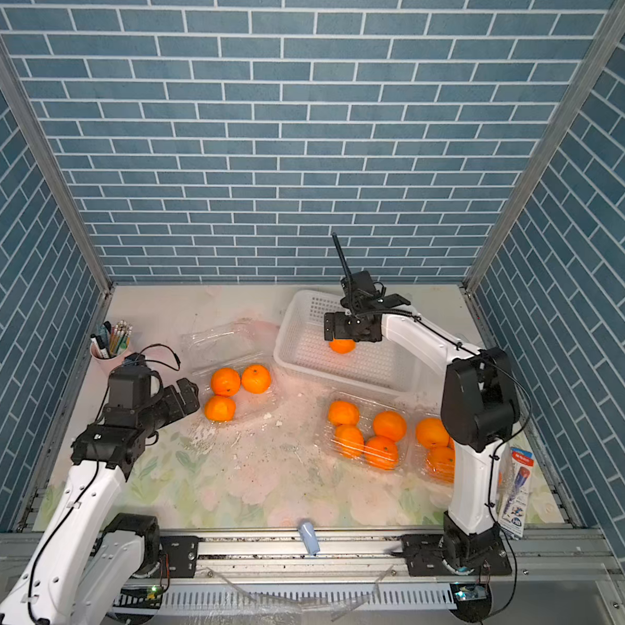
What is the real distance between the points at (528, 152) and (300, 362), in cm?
77.2
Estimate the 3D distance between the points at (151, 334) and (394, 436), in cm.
70.0
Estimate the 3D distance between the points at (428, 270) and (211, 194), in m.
0.721
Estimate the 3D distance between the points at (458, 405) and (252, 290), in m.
0.791
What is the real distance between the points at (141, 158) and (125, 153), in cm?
3.8
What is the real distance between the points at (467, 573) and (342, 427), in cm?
34.9
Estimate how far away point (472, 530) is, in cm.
63.7
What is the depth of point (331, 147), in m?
0.926
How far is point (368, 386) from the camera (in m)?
0.892
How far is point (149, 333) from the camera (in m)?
1.108
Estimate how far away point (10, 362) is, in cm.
81.1
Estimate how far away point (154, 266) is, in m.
1.221
